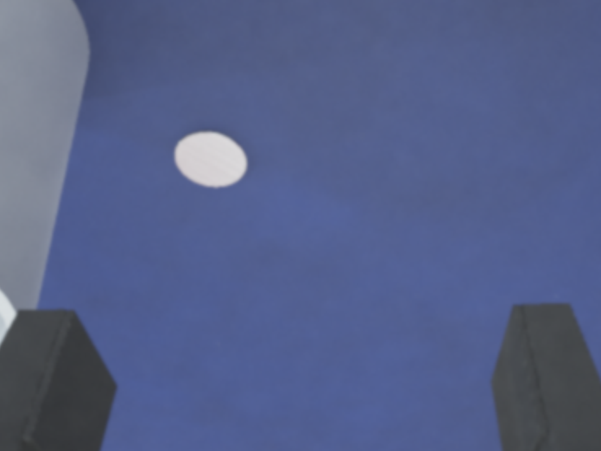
To line up with the coin, the gripper must shift left.
Aligning the TCP with point [455, 215] requires a shift to the right.
The gripper's remaining advance to be level with the coin is 5 inches.
For alignment with point [186, 442], the direction of travel is left.
Along the tool axis, point [455, 215] sits beyond the tool tip by 5 inches.
